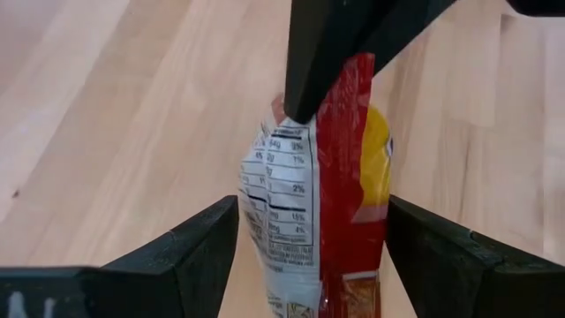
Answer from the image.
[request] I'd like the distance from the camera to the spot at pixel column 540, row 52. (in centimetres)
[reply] 27.2
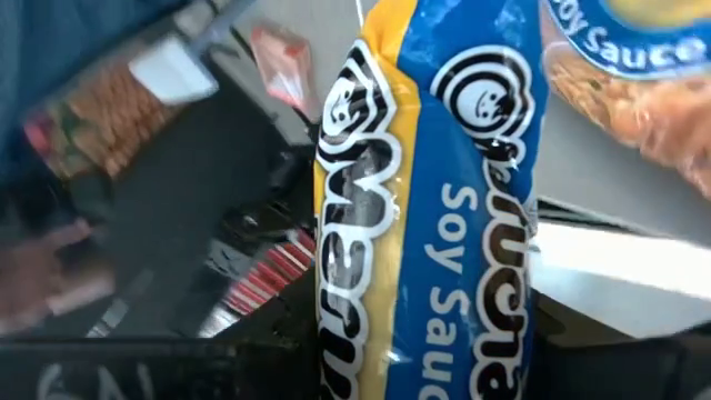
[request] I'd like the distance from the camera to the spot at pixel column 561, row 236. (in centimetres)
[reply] 31.0
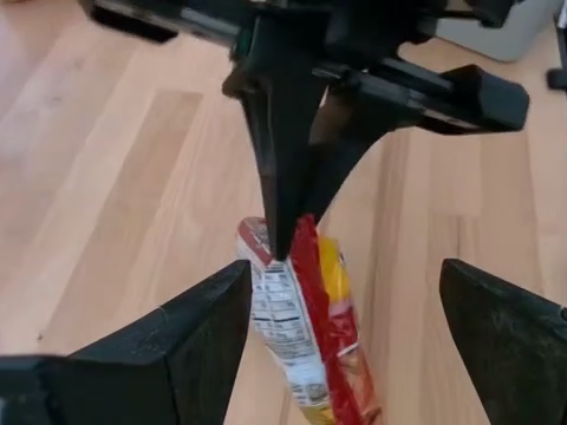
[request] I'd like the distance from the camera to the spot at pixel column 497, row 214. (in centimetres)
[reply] 31.7
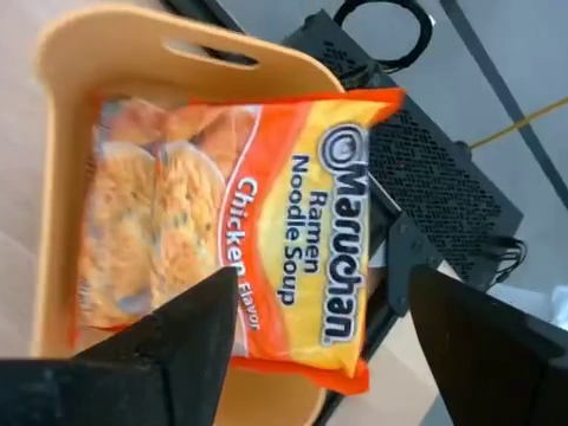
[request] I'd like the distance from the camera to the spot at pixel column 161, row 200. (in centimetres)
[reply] 18.2
